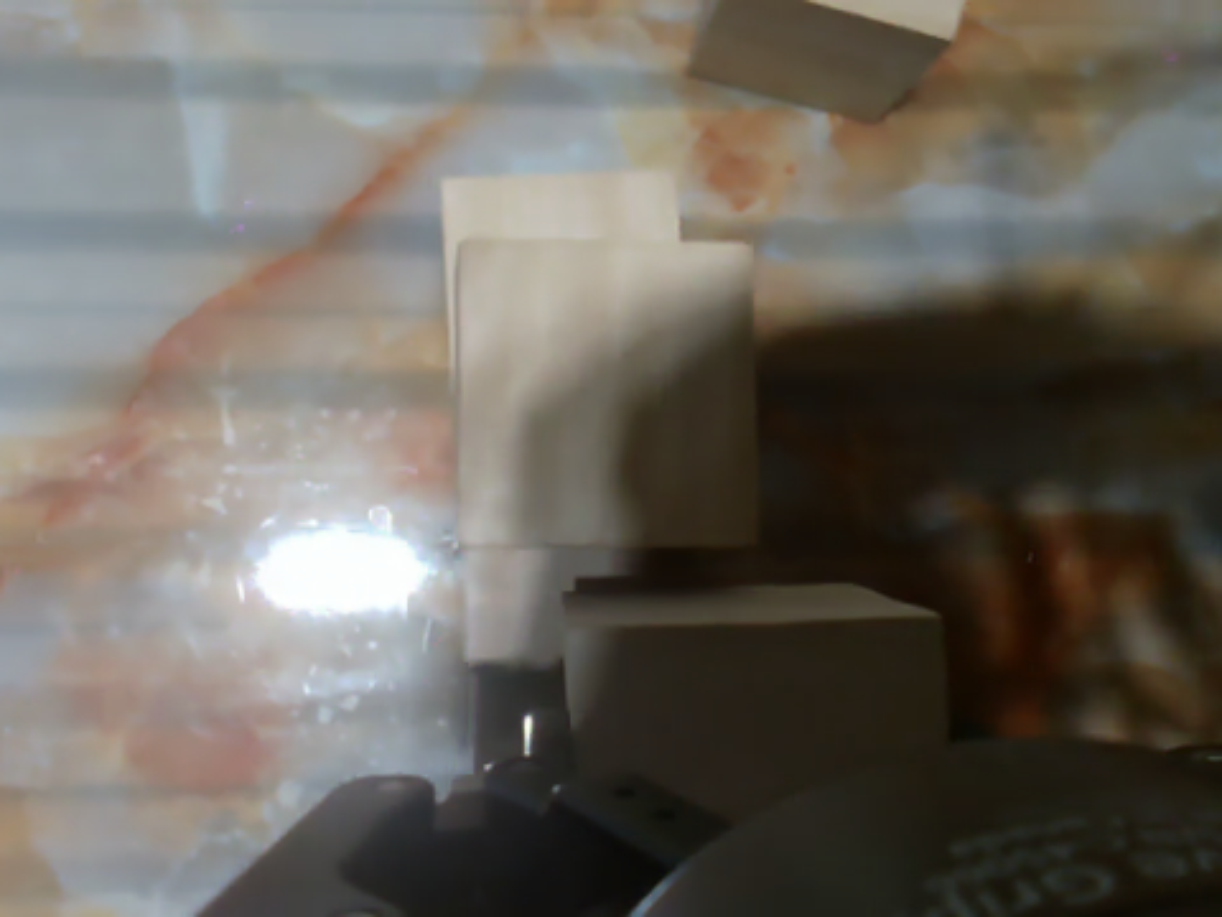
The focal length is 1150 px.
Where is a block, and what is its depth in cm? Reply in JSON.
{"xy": [838, 54], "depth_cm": 31.5}
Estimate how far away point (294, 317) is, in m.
0.334
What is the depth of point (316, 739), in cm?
32.7
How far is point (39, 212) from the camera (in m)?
0.331
